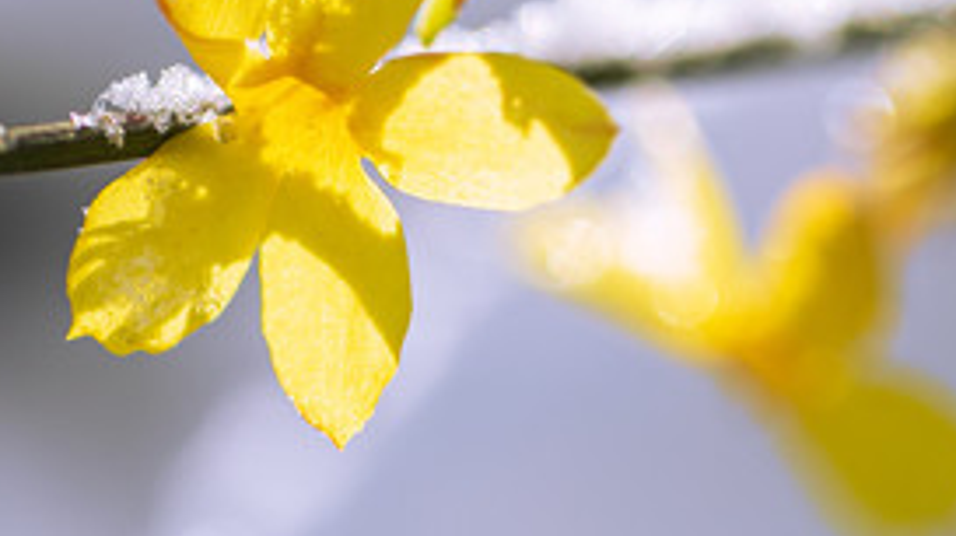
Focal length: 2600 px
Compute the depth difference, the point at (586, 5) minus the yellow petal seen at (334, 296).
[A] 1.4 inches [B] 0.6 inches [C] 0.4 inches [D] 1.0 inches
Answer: [A] 1.4 inches
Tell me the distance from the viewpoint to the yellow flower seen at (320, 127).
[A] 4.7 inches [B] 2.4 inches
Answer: [A] 4.7 inches
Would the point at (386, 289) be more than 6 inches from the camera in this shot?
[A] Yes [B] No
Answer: [B] No
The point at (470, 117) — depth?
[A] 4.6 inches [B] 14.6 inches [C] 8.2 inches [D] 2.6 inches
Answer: [A] 4.6 inches
